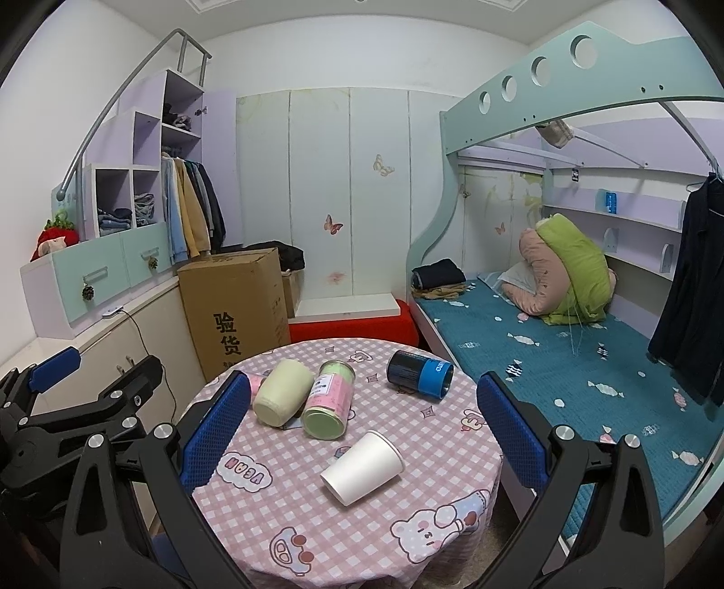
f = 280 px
Would you say the white paper cup at pixel 362,467 sits under 650 mm away from the camera?
Answer:
yes
what depth is the pink-labelled jar at pixel 328,399 at
I need it in millimeters. Reply in plain English.
Answer:
About 393 mm.
Which is nearer to the camera, would you say: the round table at pixel 407,499 or point 334,341? Reply in plain English.
Answer:
The round table at pixel 407,499 is closer.
